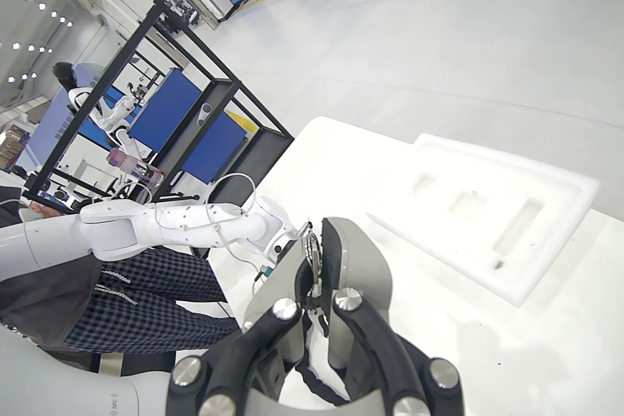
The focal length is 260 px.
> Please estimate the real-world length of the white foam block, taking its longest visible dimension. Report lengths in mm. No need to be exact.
About 302 mm.
